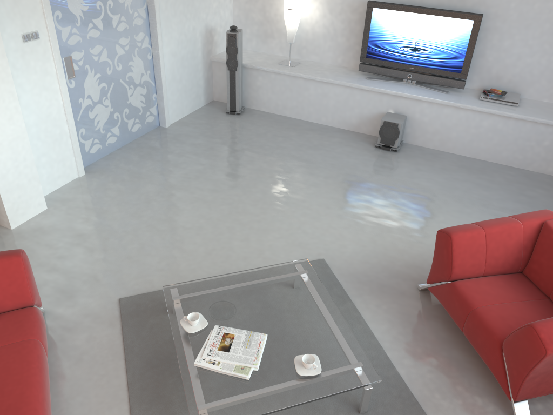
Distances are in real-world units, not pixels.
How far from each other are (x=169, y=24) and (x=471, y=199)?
406 cm

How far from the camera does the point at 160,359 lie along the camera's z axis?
3182mm

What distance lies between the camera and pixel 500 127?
559 centimetres

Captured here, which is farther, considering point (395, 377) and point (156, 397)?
point (395, 377)

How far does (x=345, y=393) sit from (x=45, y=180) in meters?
3.55

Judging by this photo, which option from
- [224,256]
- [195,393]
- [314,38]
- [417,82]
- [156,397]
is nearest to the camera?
[195,393]

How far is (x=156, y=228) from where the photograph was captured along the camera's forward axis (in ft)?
14.5

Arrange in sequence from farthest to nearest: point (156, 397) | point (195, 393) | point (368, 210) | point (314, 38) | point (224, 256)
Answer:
1. point (314, 38)
2. point (368, 210)
3. point (224, 256)
4. point (156, 397)
5. point (195, 393)

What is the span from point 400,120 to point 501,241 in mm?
2777

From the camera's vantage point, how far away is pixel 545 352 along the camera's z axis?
258 centimetres

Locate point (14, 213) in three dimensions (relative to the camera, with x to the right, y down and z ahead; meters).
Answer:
(-2.36, 0.05, 4.30)

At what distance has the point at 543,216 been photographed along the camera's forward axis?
3.50 m

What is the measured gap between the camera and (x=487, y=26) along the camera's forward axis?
568 cm

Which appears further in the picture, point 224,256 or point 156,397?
point 224,256

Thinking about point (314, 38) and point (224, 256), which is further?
point (314, 38)

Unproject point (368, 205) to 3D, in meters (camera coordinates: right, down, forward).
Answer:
(0.94, -0.02, 4.90)

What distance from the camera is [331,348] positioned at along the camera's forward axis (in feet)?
9.69

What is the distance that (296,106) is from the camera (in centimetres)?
665

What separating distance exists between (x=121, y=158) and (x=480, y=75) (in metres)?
4.49

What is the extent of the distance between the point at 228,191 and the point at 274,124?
1.84m

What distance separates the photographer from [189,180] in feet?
17.0

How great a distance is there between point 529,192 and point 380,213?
1.80m

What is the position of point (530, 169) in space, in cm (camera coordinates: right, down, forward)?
(300, -44, 567)
